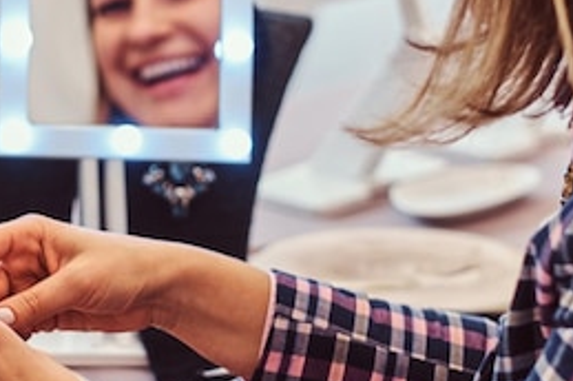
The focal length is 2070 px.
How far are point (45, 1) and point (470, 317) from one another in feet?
1.29

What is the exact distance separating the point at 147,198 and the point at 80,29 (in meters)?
0.16

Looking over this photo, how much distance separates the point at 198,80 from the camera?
4.85ft

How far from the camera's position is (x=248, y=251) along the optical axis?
5.53ft

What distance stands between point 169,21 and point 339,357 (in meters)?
0.34

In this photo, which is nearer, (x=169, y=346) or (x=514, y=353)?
(x=514, y=353)

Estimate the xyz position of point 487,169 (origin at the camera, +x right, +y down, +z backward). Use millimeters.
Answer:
(197, -21, -2033)

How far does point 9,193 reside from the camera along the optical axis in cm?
154

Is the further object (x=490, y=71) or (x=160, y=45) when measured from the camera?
(x=160, y=45)

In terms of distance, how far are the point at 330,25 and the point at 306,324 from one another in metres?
2.27

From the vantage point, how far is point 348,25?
11.4 feet

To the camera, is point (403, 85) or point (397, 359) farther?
point (403, 85)

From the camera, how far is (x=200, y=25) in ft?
4.88

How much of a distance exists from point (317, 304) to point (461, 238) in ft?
1.64

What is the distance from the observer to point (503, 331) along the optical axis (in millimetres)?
997

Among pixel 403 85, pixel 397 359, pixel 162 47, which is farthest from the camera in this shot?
pixel 403 85

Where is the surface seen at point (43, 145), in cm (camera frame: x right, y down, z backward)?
(-17, -3, -145)

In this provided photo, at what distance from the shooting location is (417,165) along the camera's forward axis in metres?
2.07

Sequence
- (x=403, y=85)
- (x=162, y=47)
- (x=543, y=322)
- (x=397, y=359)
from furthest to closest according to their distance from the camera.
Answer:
1. (x=403, y=85)
2. (x=162, y=47)
3. (x=397, y=359)
4. (x=543, y=322)

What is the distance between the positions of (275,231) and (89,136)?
1.34 feet

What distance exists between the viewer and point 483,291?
1622 mm

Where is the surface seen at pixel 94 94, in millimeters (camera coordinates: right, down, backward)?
(-136, -68, -1463)

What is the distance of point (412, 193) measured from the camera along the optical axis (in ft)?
6.35
